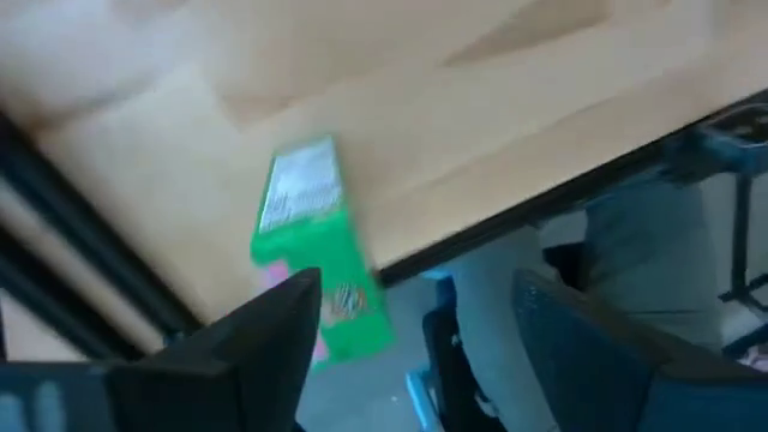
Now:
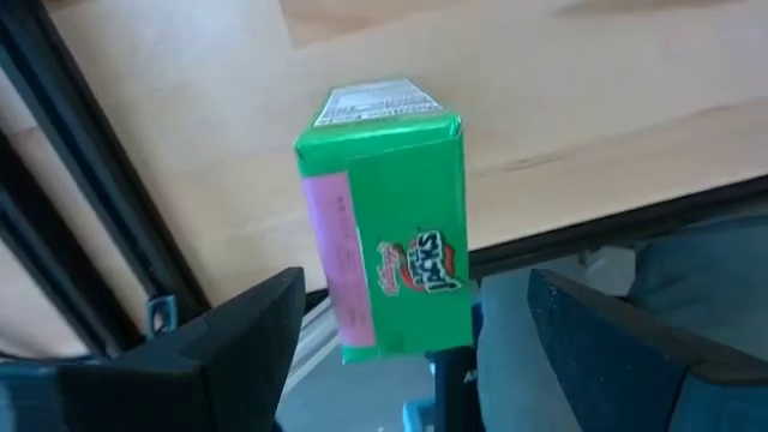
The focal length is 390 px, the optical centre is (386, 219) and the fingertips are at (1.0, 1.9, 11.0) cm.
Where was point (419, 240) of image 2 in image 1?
[341, 289]
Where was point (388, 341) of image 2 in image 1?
[337, 353]
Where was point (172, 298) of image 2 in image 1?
[180, 334]
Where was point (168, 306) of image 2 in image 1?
[178, 343]
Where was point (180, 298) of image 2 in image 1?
[186, 332]
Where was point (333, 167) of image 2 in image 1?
[276, 255]
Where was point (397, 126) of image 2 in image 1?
[311, 228]
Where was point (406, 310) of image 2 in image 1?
[342, 333]
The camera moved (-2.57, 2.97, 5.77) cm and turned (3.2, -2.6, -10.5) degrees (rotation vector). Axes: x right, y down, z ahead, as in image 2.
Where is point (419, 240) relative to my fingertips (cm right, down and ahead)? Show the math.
Same point in image 1: (341, 289)
Lens distortion: small
With the camera's turn undone = (341, 289) rotated by (-3.2, 2.6, 10.5) degrees = (344, 303)
Parallax in x = 344 − 419 = -75 px
Pixels from centre = 344 − 386 = -42 px
Depth = (focal length × move right − pixels from centre × move ahead) / parallax = (390 × (-2.57) − (-42) × 5.77) / (-75) = (-1002.3 − (-242.34)) / (-75) = -759.96 / (-75) = 10.1 cm
Right of the camera = (x − centre x) × depth / focal length = (419 − 386) × 10.1 / 390 = 0.9 cm
Down from the camera = (y − centre y) × depth / focal length = (240 − 219) × 10.1 / 390 = 0.5 cm
Offset = (right, down, depth) − fingertips = (0.9, 0.5, 10.1) − (1.0, 1.9, 11.0) = (-0.1, -1.4, -0.9) cm
Would the fingertips close on that exact spot? maybe
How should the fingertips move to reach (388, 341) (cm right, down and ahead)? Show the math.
Same point in image 1: (337, 353)
Lens distortion: small
With the camera's turn undone = (337, 353) rotated by (-3.2, 2.6, 10.5) degrees = (328, 367)
Parallax in x = 328 − 388 = -60 px
Pixels from centre = 328 − 386 = -58 px
Depth = (focal length × move right − pixels from centre × move ahead) / parallax = (390 × (-2.57) − (-58) × 5.77) / (-60) = (-1002.3 − (-334.66)) / (-60) = -667.64 / (-60) = 11.1 cm
Right of the camera = (x − centre x) × depth / focal length = (388 − 386) × 11.1 / 390 = 0.1 cm
Down from the camera = (y − centre y) × depth / focal length = (341 − 219) × 11.1 / 390 = 3.5 cm
Offset = (right, down, depth) − fingertips = (0.1, 3.5, 11.1) − (1.0, 1.9, 11.0) = (-0.9, 1.6, 0.1) cm
Would the fingertips close on that exact spot? maybe
